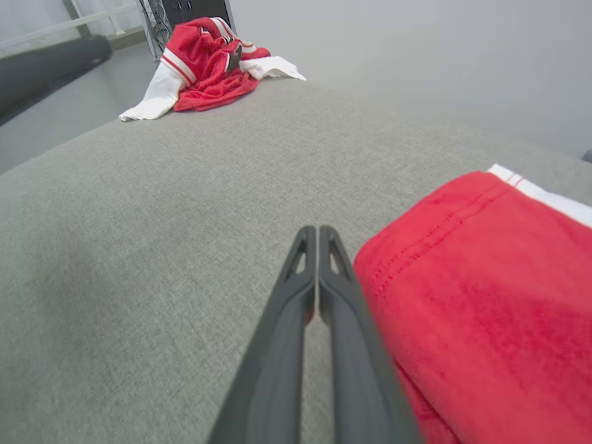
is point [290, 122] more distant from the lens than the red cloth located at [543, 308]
Yes
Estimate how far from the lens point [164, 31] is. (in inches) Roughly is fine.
About 70 in
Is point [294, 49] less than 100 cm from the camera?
Yes
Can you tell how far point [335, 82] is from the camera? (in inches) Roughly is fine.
About 30 in
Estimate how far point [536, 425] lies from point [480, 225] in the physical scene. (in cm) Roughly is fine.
About 7 cm
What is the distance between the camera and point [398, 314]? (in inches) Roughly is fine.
About 4 in
